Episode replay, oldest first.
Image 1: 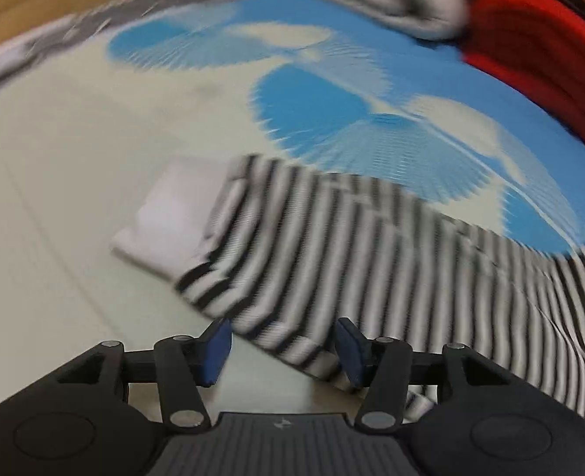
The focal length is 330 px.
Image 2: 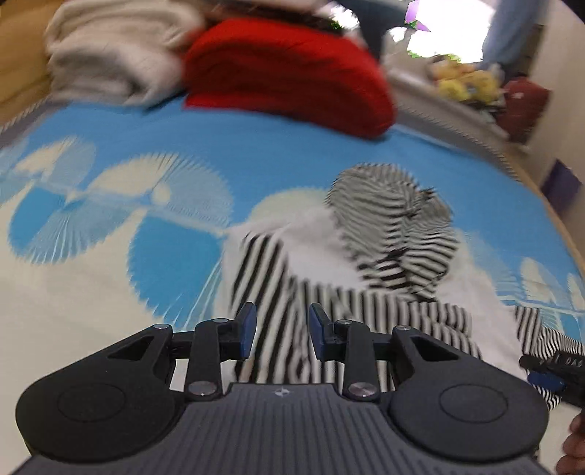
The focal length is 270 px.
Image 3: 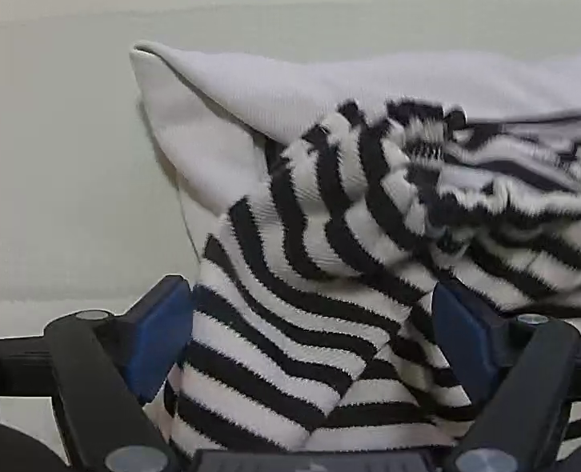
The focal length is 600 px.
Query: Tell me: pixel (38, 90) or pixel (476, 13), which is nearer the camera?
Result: pixel (38, 90)
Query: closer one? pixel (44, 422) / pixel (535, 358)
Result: pixel (535, 358)
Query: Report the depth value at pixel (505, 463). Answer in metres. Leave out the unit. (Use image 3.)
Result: 0.062
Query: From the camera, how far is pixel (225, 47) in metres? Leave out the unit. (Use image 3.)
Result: 0.269
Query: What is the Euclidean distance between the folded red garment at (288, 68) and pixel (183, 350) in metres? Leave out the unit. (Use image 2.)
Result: 0.637
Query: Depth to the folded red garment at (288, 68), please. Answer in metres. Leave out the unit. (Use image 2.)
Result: 0.538
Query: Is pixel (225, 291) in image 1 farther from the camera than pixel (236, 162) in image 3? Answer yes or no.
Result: no
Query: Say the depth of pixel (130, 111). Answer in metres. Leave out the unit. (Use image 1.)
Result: 0.222
